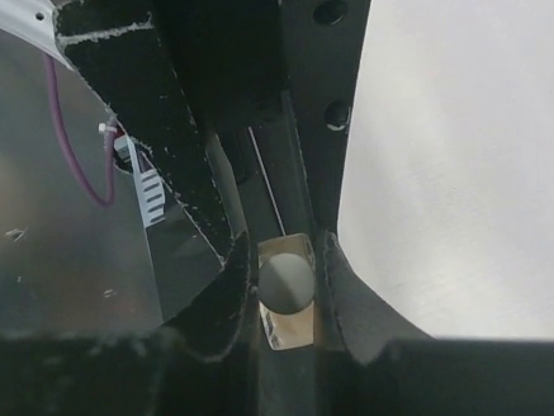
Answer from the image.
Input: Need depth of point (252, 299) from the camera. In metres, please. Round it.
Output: 0.10m
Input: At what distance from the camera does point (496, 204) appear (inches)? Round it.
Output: 15in
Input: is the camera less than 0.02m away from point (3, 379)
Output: no
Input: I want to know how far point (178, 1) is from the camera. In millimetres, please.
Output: 115mm
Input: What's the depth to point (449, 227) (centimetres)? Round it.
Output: 39cm
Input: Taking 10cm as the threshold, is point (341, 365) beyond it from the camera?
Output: no
